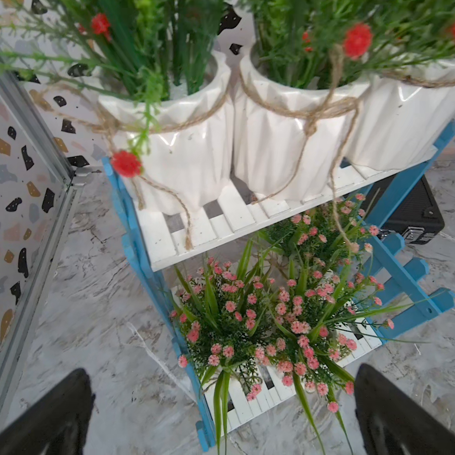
lens-to-neighbour pot @ column 186, row 162 distance: 6.6 inches.
vertical aim offset for the neighbour pot @ column 186, row 162, gripper frame: Up: 1.9 inches.
side shift to align with the neighbour pot @ column 186, row 162: Left: 0.9 inches.
